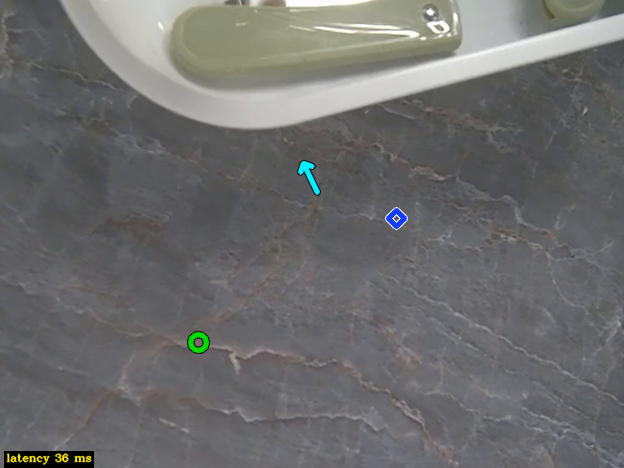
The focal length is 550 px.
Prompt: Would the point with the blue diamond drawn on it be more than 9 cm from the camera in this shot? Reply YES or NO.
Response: YES

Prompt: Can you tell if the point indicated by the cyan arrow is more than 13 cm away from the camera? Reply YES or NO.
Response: YES

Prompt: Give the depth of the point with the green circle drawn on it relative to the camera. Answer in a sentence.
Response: The distance from the camera to the point with the green circle drawn on it is 20.0 cm.

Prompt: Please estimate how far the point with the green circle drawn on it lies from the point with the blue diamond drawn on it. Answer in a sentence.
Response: The Euclidean distance from the point with the green circle drawn on it to the point with the blue diamond drawn on it measures 8.4 cm.

